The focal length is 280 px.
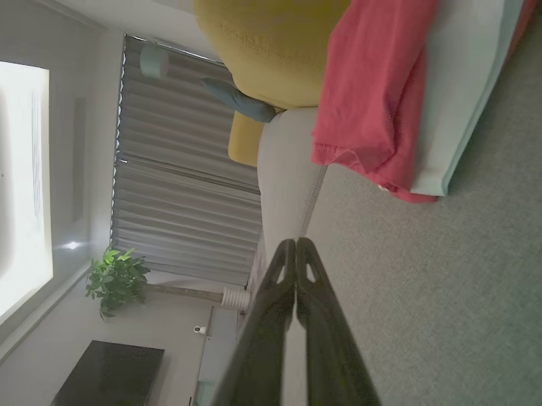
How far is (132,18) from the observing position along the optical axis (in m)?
2.342

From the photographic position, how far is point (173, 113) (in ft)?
12.054

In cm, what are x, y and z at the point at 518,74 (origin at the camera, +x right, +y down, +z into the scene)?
(12.8, -6.8, 13.6)

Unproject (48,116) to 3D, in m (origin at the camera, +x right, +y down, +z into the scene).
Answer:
(-2.087, -0.810, 2.778)

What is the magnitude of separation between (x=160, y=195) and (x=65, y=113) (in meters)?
1.361

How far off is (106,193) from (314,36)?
4041 mm

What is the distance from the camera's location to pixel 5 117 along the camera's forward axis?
2.412 m

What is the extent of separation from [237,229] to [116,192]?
1.687 meters

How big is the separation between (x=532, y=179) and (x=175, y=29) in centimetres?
263.5

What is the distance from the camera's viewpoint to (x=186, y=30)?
7.229 feet

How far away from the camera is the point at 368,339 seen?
0.666 feet

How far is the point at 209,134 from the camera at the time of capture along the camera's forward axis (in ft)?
12.365

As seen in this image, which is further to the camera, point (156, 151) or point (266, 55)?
point (156, 151)

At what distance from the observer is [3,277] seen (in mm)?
2667

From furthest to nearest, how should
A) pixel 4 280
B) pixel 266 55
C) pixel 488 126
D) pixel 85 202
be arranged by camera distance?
1. pixel 85 202
2. pixel 4 280
3. pixel 266 55
4. pixel 488 126

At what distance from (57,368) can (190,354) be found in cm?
116.1

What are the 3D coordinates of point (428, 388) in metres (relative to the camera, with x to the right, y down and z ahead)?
(0.091, 0.108, 0.145)

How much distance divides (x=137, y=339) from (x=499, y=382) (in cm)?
349.8

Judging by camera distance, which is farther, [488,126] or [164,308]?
[164,308]

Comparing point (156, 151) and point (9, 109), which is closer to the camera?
point (9, 109)

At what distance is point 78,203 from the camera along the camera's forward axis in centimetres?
367.2

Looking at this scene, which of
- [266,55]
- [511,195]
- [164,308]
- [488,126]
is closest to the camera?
[511,195]

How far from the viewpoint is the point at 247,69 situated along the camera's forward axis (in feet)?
2.175
